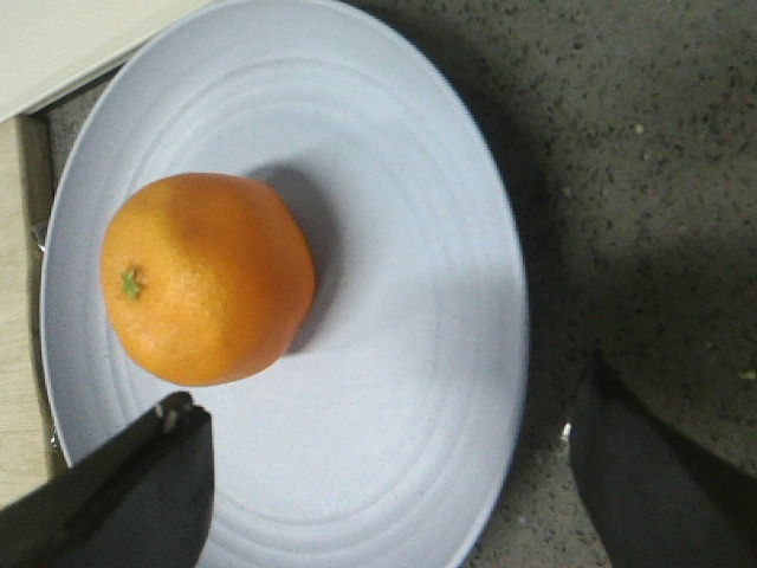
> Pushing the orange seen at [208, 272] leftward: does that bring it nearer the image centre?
No.
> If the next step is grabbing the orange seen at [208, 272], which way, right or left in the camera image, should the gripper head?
Left.
